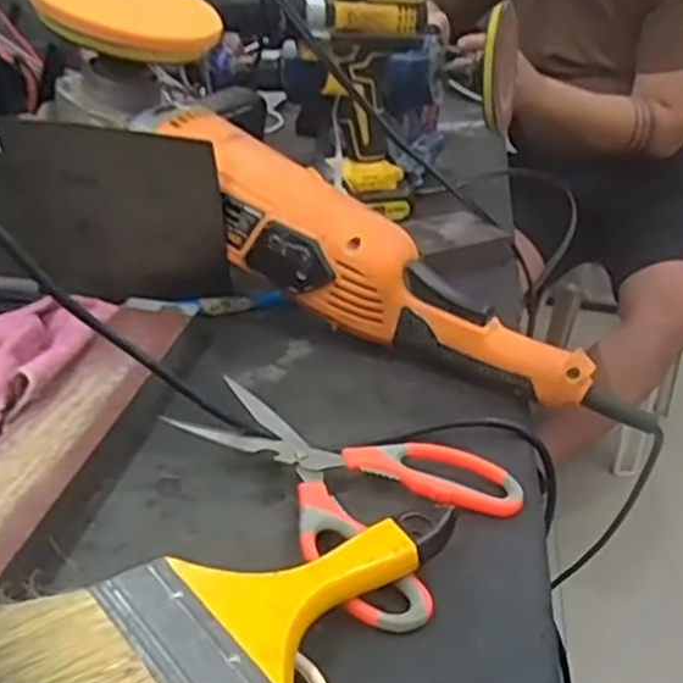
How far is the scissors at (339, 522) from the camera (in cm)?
43.4
